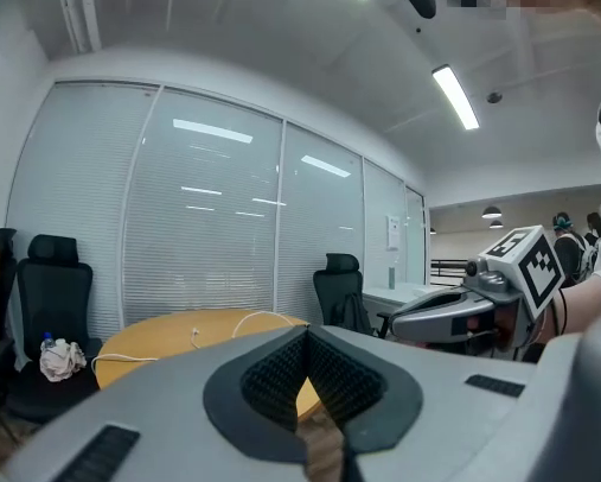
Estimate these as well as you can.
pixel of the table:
column 165, row 335
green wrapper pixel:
no green wrapper visible
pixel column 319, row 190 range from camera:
1.7 meters
